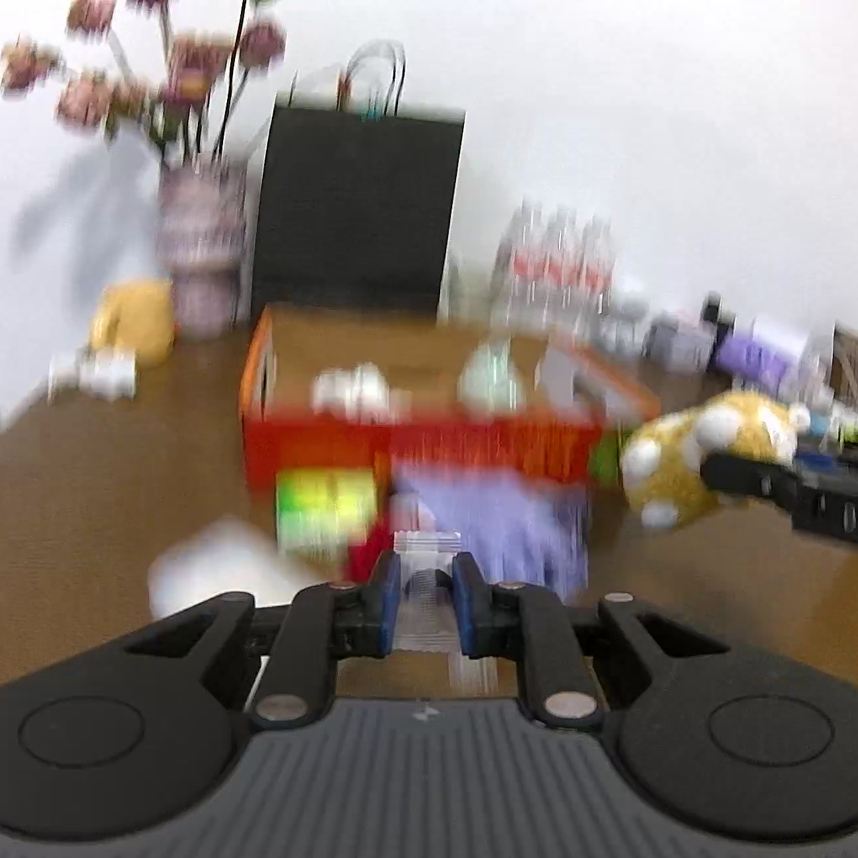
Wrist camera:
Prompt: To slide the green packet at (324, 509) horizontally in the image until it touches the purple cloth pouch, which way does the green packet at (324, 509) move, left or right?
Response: Right

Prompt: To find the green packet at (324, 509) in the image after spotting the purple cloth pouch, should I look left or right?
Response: Left

